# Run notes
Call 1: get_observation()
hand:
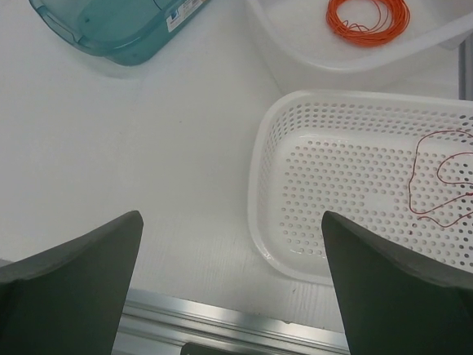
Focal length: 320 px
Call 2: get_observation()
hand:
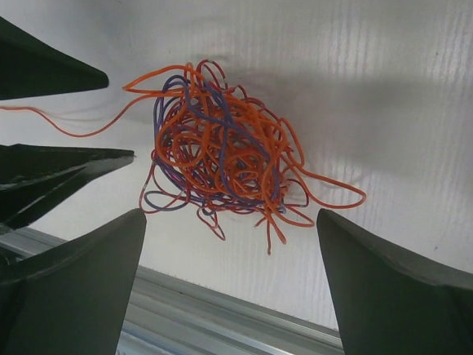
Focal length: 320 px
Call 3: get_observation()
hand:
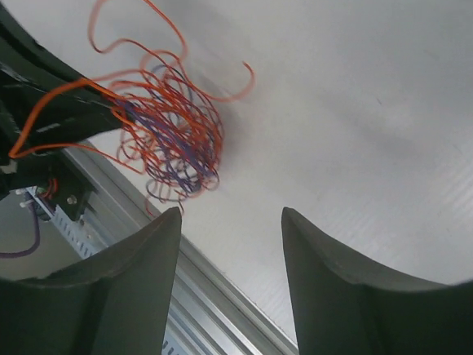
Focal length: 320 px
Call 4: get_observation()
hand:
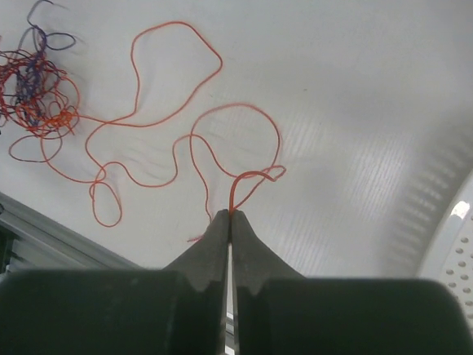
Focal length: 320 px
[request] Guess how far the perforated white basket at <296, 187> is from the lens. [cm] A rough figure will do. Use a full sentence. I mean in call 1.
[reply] From the lens, the perforated white basket at <296, 187> is about 46 centimeters away.
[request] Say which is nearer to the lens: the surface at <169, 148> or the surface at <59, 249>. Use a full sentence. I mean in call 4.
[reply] Of the surface at <169, 148> and the surface at <59, 249>, nearest the camera position is the surface at <169, 148>.
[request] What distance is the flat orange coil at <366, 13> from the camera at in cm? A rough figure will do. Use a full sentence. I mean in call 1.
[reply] The estimated depth of the flat orange coil at <366, 13> from the camera is 55 centimeters.
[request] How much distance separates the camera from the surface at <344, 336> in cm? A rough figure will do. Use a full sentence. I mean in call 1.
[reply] The camera depth at the surface at <344, 336> is 40 centimeters.
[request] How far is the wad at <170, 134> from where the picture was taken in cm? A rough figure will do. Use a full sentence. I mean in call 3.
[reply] Relative to the camera, the wad at <170, 134> sits at a depth of 23 centimeters.
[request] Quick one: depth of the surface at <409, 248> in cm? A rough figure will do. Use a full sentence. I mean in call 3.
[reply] The camera is separated from the surface at <409, 248> by 25 centimeters.
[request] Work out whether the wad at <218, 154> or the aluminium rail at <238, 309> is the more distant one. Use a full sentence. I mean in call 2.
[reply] Of the pair the wad at <218, 154> and the aluminium rail at <238, 309>, the one farther out is the aluminium rail.
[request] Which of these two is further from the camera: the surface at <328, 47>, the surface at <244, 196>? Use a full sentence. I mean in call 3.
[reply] Given the surface at <328, 47> and the surface at <244, 196>, the farther one from the lens is the surface at <244, 196>.
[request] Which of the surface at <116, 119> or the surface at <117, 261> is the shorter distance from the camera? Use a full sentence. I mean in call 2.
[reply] Of the surface at <116, 119> and the surface at <117, 261>, the shallower in depth is the surface at <117, 261>.
